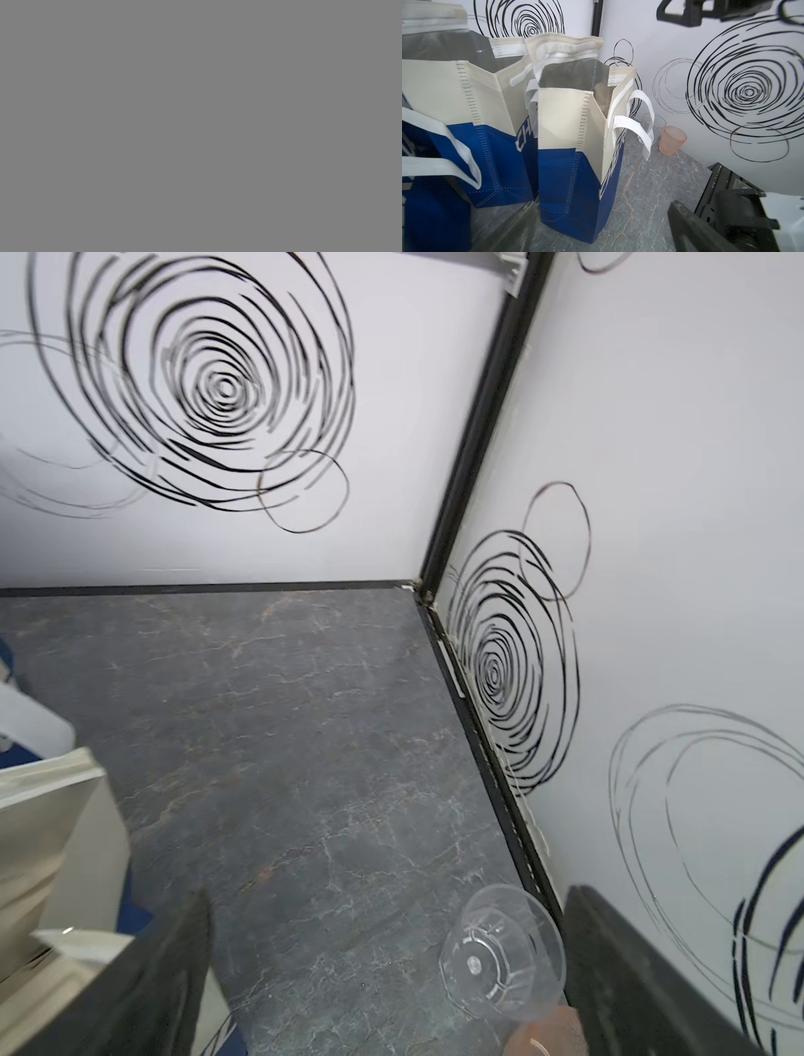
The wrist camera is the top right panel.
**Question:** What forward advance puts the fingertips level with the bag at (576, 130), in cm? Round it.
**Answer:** 9 cm.

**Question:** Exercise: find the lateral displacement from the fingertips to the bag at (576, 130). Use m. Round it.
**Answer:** Left by 0.03 m.

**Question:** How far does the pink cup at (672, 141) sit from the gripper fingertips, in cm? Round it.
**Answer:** 43 cm.

